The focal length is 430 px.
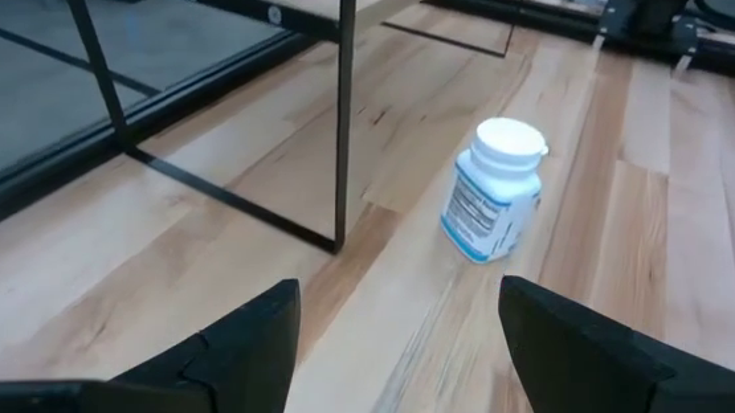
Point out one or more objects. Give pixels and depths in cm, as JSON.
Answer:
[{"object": "black shelf leg", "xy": [344, 113], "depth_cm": 21.9}]

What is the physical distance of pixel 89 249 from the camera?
26.6 cm

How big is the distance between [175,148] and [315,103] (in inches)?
5.58

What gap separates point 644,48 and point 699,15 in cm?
10.5

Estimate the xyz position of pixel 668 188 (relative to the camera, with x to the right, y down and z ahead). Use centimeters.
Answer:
(25.7, -1.5, 36.9)

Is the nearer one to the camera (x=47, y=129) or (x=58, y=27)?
(x=47, y=129)

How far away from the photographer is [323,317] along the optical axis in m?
0.245

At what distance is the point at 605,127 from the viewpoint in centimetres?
44.0

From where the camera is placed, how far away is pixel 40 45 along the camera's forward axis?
2.338 metres

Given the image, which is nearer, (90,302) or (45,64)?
(90,302)

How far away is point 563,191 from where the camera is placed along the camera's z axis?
1.162ft

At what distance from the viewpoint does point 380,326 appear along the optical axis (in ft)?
0.799

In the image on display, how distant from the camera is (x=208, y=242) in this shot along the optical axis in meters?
0.280

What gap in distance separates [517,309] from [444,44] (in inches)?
21.17

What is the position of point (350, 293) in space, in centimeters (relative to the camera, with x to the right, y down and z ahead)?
(-1.1, 5.3, 25.9)

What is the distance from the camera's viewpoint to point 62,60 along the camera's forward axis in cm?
224.1

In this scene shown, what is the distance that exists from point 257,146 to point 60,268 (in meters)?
0.170

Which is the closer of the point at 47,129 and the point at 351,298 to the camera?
the point at 351,298
